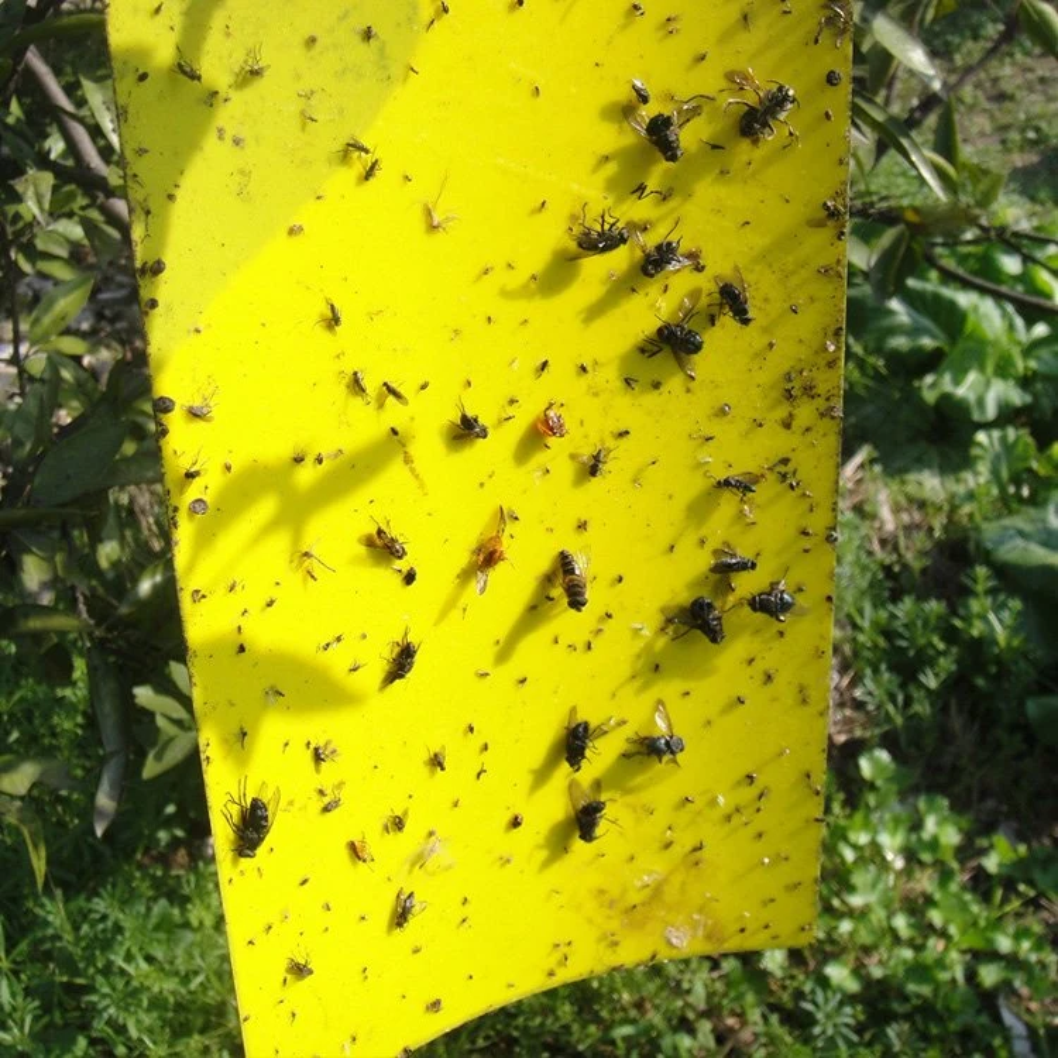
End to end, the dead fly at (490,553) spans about 1.6 cm.
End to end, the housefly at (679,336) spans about 1.3 cm.
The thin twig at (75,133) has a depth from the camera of 42.5 cm.
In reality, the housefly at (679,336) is 0.9 cm wide.
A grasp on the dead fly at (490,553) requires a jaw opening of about 0.6 cm.
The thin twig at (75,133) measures 0.6 cm across.
